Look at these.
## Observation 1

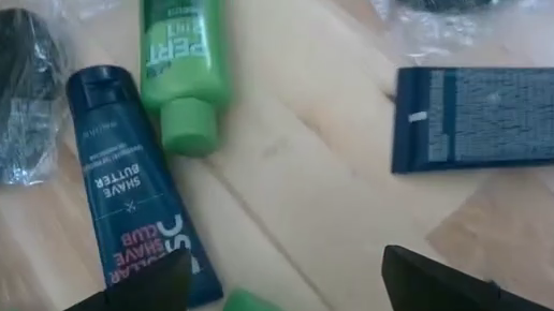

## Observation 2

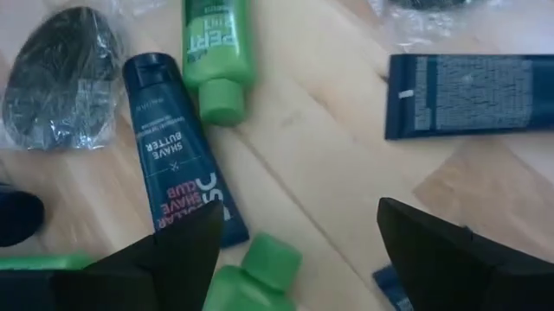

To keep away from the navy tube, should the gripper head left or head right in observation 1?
Right.

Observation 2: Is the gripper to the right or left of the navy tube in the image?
Right.

